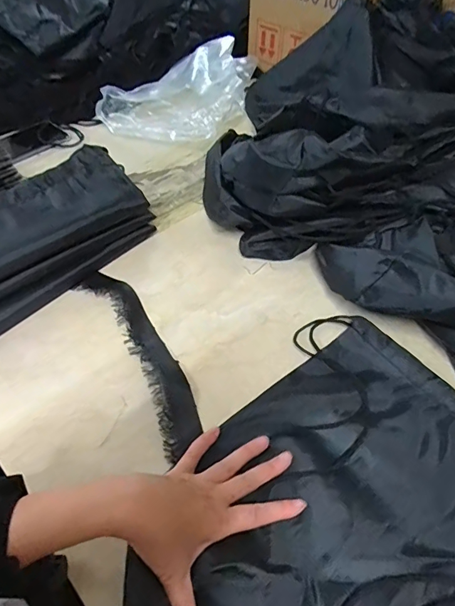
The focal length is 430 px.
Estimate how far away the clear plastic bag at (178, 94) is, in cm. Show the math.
Edge pixels: (106, 127), (255, 63)
Actual span ≈ 31.2 cm
Apparent span = √((255 - 106)² + (127 - 63)²) = 162 px
Depth = focal length × actual span / apparent span = 430 × 31.2 / 162 = 82.8 cm
